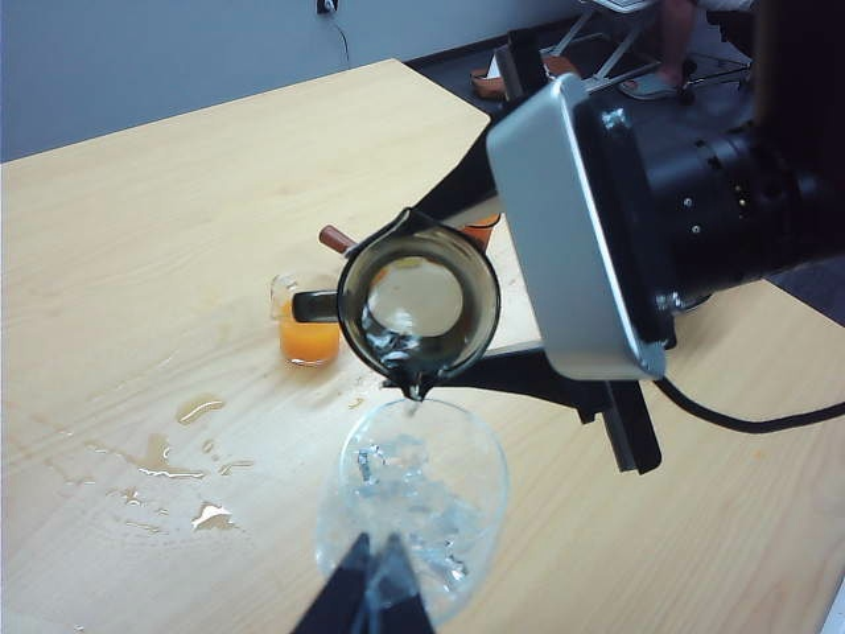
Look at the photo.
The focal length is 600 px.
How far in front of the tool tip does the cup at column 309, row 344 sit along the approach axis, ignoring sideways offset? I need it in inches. 13.7 in.
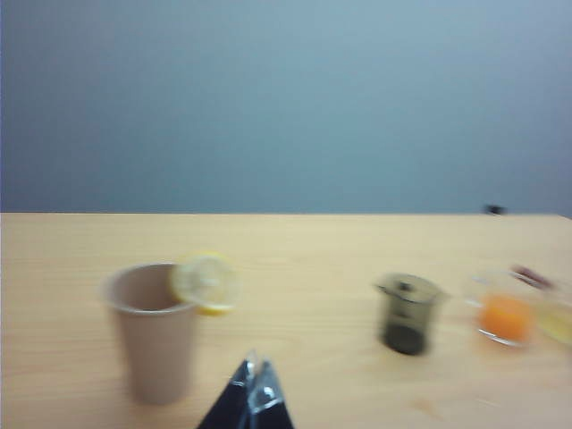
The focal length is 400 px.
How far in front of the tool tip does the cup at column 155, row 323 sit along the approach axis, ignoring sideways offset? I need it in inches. 5.8 in.
